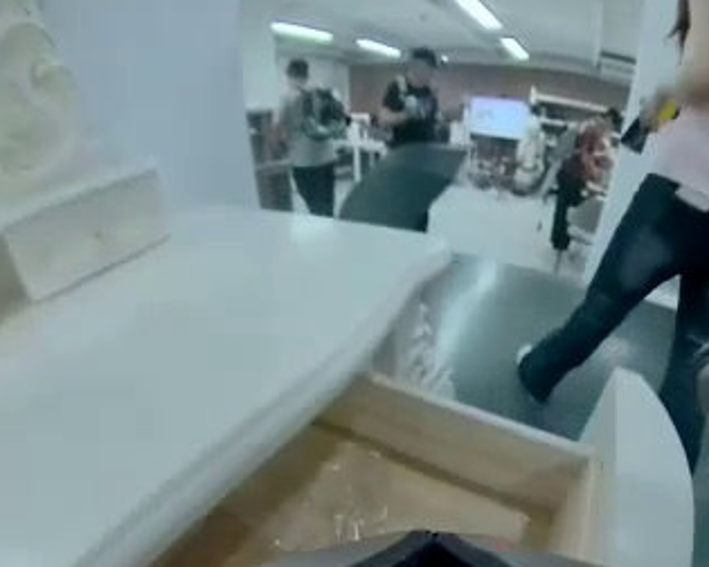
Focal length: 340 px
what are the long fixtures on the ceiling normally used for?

lighting up the room

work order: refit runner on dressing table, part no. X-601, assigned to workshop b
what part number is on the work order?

X-601

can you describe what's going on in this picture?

it's a close view of a pale piece of furniture with a curved top and a compartment pulled open below it. behind it there's a bright room with ceiling lights and a few people standing around, plus a lit screen further back. someone in dark trousers is close by on the right.

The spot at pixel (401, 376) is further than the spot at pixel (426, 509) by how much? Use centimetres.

around 15.0 centimeters

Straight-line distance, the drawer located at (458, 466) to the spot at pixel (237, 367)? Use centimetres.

around 18.8 centimeters

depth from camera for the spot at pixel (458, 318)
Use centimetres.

around 171.8 centimeters

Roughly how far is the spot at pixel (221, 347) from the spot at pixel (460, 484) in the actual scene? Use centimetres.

around 21.4 centimeters

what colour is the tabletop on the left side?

white

